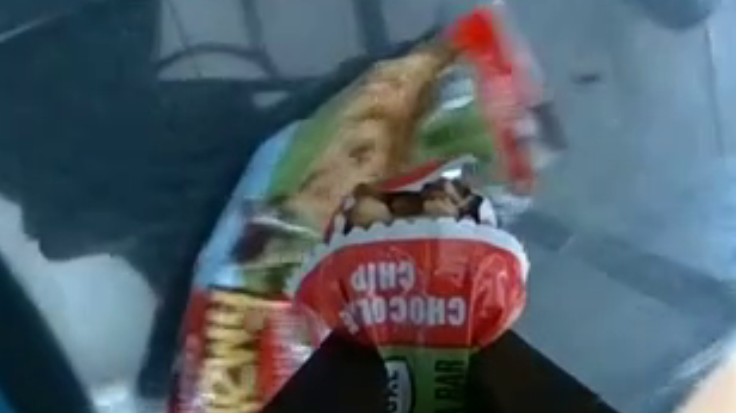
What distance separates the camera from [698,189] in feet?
0.692

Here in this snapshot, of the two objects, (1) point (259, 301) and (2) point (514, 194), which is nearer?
(1) point (259, 301)

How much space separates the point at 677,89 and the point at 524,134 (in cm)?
4.6

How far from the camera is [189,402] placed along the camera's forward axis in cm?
13.7

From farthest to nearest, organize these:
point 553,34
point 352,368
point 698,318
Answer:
point 698,318 → point 553,34 → point 352,368

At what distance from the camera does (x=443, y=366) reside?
0.283 feet

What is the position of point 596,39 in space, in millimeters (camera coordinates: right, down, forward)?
(54, -40, 188)

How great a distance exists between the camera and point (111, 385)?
0.160 meters

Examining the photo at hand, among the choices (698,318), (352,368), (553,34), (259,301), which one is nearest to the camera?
(352,368)

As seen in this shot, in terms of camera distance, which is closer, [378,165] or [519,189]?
[378,165]

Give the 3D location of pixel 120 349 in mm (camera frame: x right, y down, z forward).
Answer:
(-52, 30, 159)

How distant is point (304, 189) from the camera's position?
0.144 metres

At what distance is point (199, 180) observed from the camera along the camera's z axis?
157mm

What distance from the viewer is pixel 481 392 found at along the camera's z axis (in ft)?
0.262

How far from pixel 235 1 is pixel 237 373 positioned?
0.073 metres

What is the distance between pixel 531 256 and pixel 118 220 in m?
0.100

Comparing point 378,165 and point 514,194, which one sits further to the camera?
point 514,194

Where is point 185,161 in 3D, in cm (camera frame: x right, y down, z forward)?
(-3.7, -0.9, 15.6)

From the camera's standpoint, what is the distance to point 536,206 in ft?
0.629

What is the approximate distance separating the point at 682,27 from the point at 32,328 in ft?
0.548

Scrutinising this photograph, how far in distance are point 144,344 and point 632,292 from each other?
127 millimetres

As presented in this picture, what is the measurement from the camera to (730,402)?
0.771 ft

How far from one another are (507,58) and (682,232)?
7.6 centimetres
